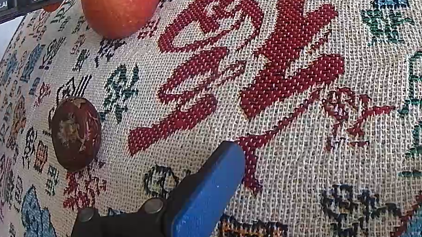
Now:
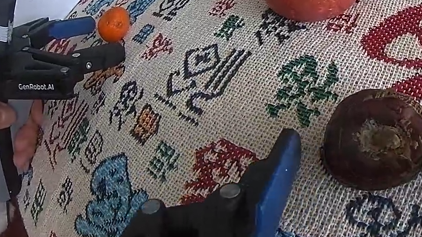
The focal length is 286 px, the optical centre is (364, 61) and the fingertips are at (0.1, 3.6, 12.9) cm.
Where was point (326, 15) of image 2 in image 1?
[132, 27]
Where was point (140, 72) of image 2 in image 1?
[34, 118]
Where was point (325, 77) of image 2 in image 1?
[131, 79]
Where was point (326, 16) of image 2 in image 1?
[135, 28]
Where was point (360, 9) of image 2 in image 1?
[162, 12]
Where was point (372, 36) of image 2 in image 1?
[166, 33]
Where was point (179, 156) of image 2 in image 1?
[59, 172]
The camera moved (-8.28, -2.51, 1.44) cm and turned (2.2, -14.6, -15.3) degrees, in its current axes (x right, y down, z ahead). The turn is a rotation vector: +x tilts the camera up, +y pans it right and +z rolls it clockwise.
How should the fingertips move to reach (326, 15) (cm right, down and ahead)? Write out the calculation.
Same point in image 1: (132, 27)
Lens distortion: too large to triangulate
Depth by eye ≈ 16.4 cm
Right of the camera = (x − centre x) × depth / focal length = (326 − 364) × 16.4 / 286 = -2.2 cm
Down from the camera = (y − centre y) × depth / focal length = (15 − 61) × 16.4 / 286 = -2.6 cm
From the fingertips = (right, down, depth) − fingertips = (-2.2, -2.6, 16.4) − (0.1, 3.6, 12.9) = (-2.3, -6.2, 3.5) cm
Between the fingers? no
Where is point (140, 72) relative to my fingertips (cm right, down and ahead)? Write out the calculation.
Same point in image 1: (34, 118)
Lens distortion: too large to triangulate
Depth by eye ≈ 15.8 cm
Right of the camera ≈ -16.0 cm
Down from the camera ≈ 0.8 cm
From the fingertips = (right, down, depth) − fingertips = (-16.0, 0.8, 15.8) − (0.1, 3.6, 12.9) = (-16.1, -2.8, 2.9) cm
Between the fingers? no
